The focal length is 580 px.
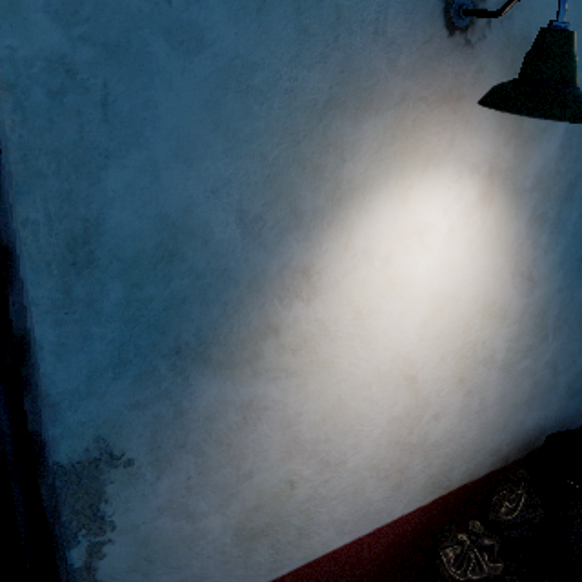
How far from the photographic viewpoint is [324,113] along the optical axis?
2158 mm

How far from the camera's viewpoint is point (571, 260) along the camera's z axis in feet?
10.9

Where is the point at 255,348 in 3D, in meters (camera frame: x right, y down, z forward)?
(-0.13, 0.23, 2.48)

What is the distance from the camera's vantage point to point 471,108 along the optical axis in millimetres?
2469

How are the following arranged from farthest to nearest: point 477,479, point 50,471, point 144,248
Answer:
point 477,479, point 50,471, point 144,248

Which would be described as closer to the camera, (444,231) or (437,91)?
(437,91)

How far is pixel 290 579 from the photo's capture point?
3.25 metres

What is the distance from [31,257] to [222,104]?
0.76 meters

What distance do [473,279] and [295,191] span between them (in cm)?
122

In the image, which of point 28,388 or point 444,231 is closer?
point 444,231

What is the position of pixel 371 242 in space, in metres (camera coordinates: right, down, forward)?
(0.36, -0.21, 2.53)

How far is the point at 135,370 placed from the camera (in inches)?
89.1

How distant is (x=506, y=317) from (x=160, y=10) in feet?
7.89

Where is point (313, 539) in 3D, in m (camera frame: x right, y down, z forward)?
(0.14, 1.32, 3.21)

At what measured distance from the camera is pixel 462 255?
2.84m

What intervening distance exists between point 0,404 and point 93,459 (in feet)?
2.98

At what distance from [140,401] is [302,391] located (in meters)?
0.72

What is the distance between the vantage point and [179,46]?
184 centimetres

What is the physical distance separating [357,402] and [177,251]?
1281mm

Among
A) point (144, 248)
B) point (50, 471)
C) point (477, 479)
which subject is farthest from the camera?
point (477, 479)

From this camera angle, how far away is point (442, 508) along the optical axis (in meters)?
3.75

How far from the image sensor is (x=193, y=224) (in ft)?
6.94
